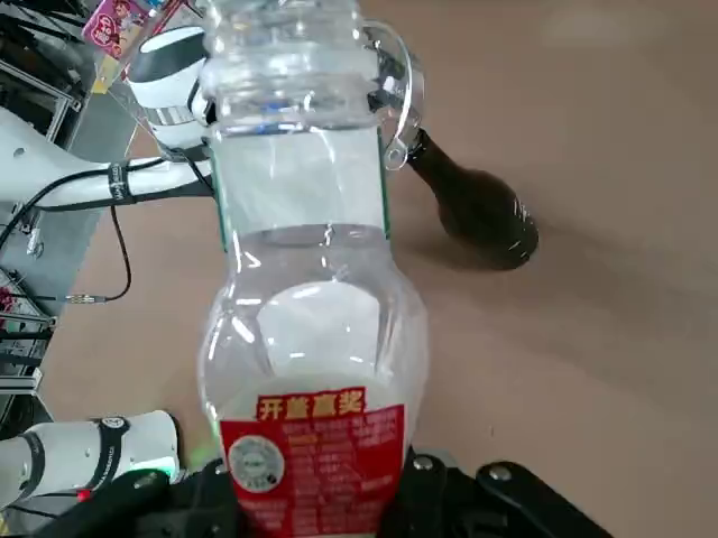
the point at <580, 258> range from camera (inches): 21
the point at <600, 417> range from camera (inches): 19
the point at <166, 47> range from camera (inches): 17
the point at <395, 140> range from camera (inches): 13
